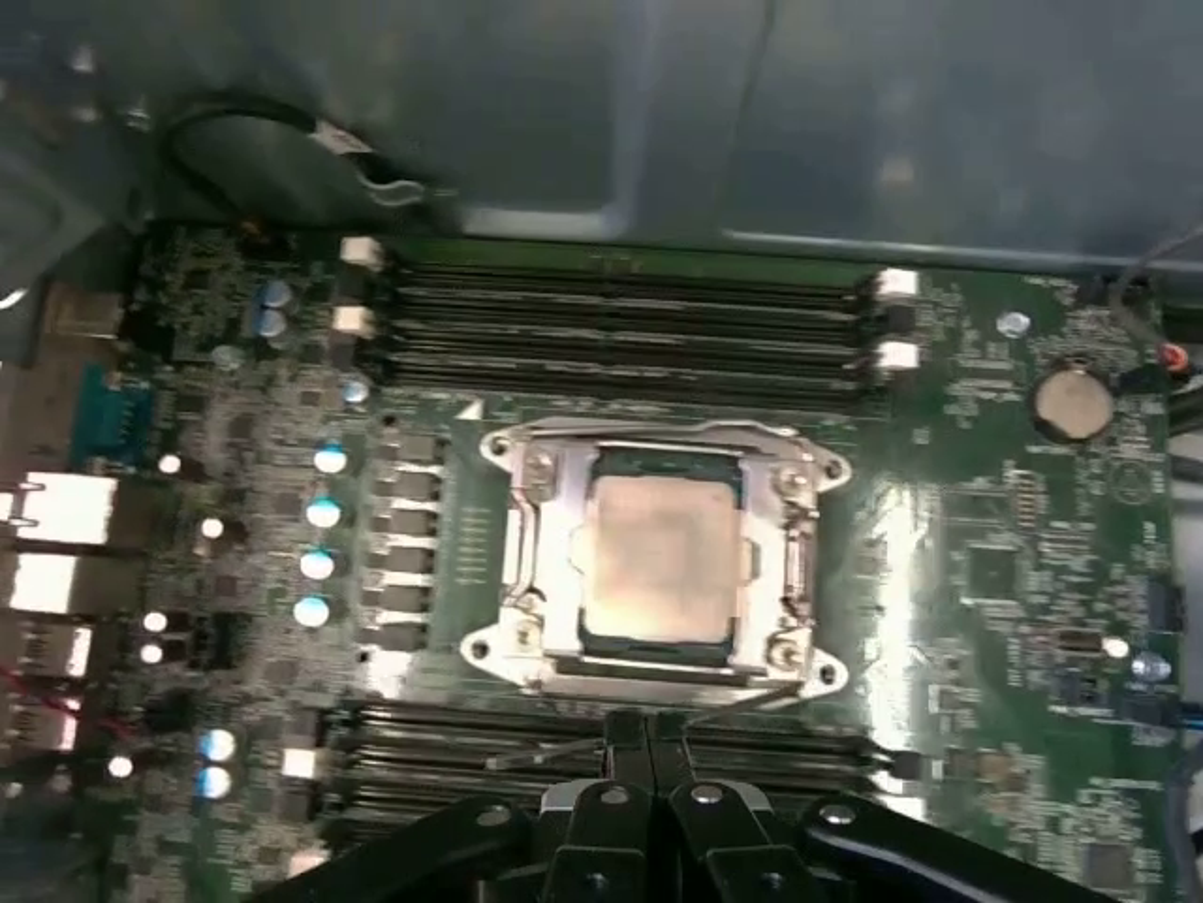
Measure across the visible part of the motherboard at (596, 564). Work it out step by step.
Actual span ≈ 28.7 cm
Edge pixels: (89, 564), (1170, 564)
Apparent span = 1170 - 89 = 1081 px
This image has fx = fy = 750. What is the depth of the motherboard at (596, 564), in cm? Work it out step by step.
Depth = focal length × actual span / apparent span = 750 × 28.7 / 1081 = 19.9 cm
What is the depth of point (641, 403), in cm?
21.1
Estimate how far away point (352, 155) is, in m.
0.187
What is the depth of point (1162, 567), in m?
0.204
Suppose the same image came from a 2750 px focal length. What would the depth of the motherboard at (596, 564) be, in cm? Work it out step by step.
Depth = focal length × actual span / apparent span = 2750 × 28.7 / 1081 = 73.0 cm
